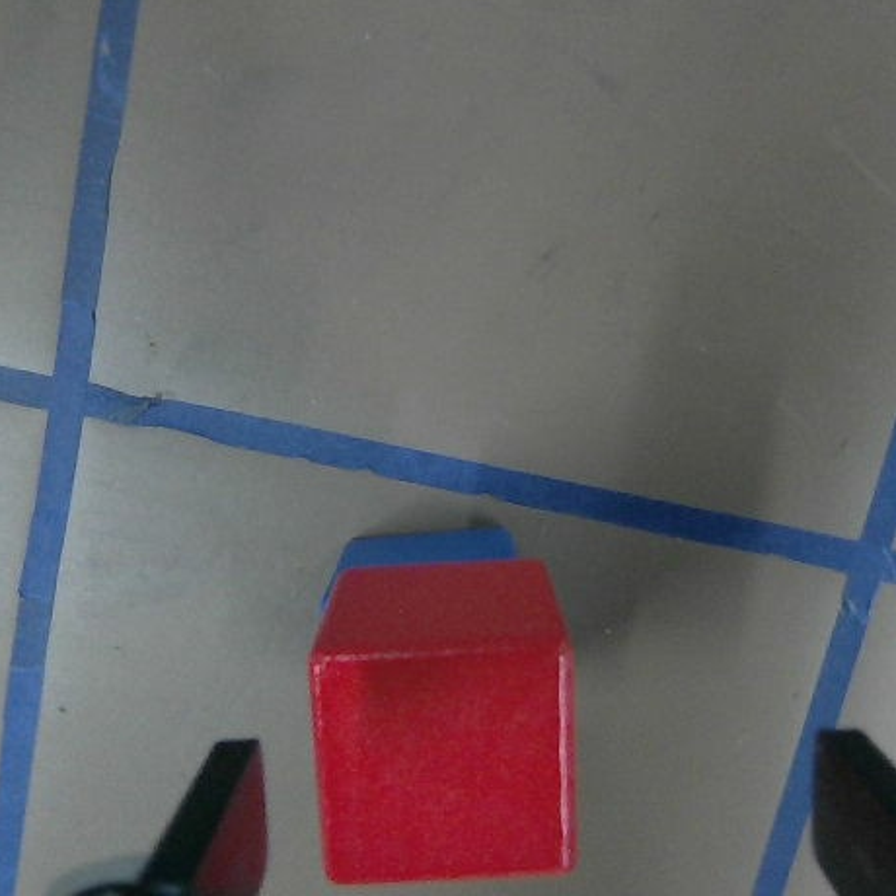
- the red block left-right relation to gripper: Left.
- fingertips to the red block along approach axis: 0.008 m.
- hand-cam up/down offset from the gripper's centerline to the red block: Up by 0.014 m.
